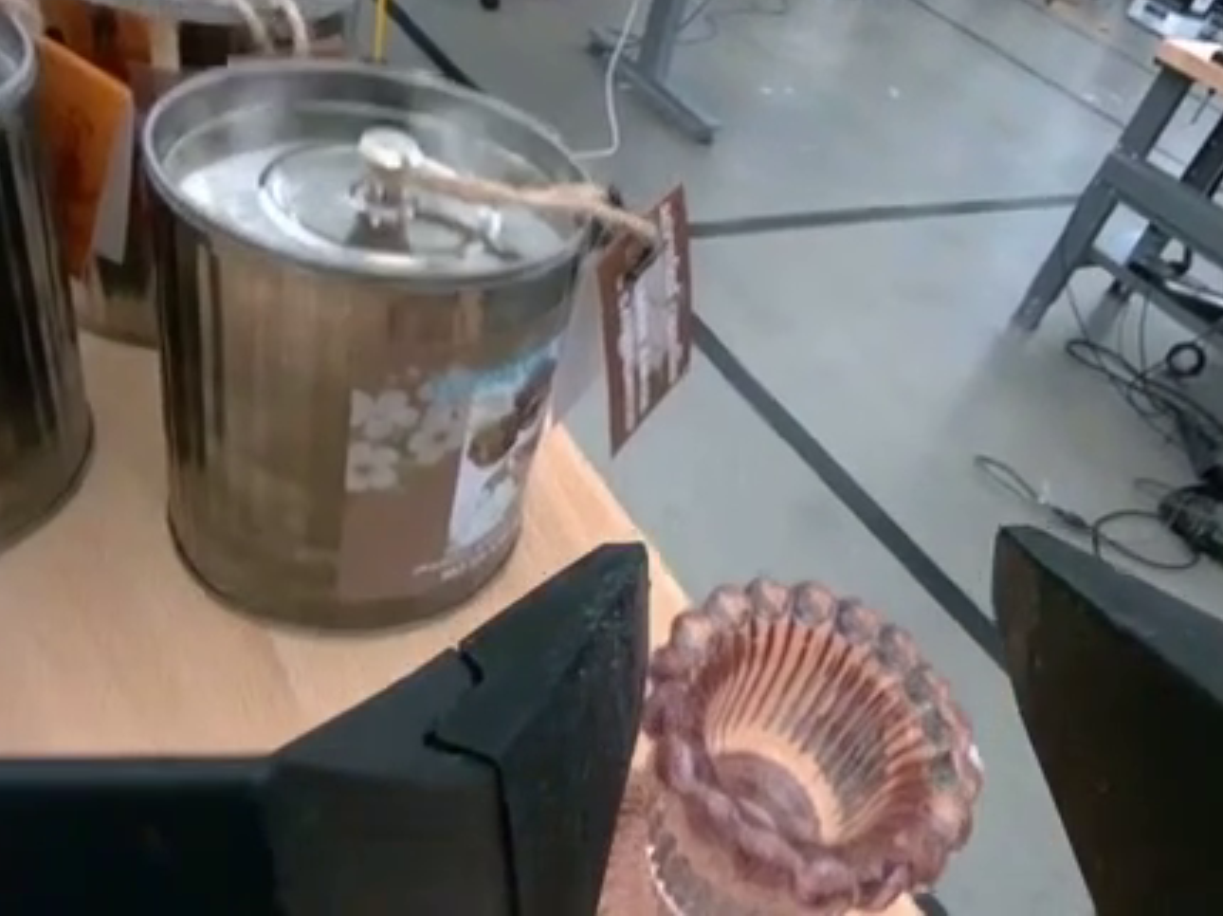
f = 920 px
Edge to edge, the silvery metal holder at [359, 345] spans 0.07 meters.
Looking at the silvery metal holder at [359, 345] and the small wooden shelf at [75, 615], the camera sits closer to the silvery metal holder.
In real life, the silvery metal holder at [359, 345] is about 0.11 meters long.
